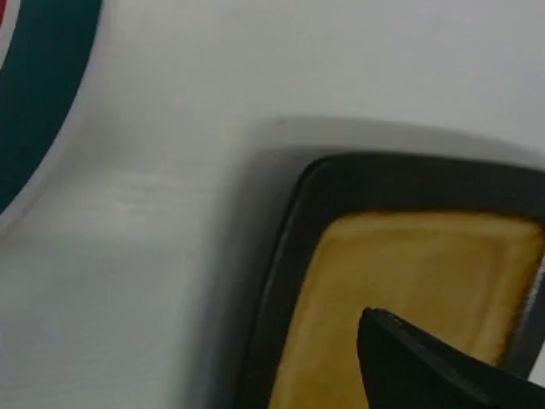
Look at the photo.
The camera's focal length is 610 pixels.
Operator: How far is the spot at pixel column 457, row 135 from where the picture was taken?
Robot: 29.4 cm.
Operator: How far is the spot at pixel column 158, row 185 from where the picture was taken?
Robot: 20.6 cm.
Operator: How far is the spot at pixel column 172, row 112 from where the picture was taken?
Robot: 20.2 cm.
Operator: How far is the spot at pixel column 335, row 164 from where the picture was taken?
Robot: 22.5 cm.
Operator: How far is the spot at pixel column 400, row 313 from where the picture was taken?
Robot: 28.9 cm.
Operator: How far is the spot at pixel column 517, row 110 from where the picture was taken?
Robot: 31.7 cm.
